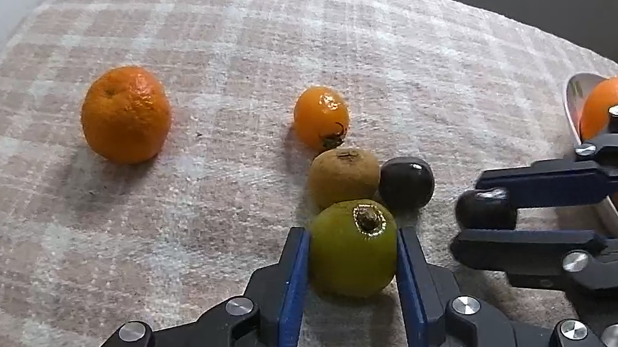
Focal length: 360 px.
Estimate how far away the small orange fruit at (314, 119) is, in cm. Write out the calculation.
Actual size: about 2.5 cm
Opposite edges: (292, 118), (349, 121)
Apparent size = sqrt((349 - 292)^2 + (121 - 118)^2) = 57 px
Depth = focal length * actual size / apparent size = 360 * 2.5 / 57 = 15.8 cm
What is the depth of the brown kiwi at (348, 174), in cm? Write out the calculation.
Actual size: about 2.9 cm
Opposite edges: (307, 184), (380, 167)
Apparent size = sqrt((380 - 307)^2 + (184 - 167)^2) = 75 px
Depth = focal length * actual size / apparent size = 360 * 2.9 / 75 = 13.9 cm
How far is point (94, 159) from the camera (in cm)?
12.4
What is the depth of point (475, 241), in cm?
11.7
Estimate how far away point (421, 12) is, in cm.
27.0
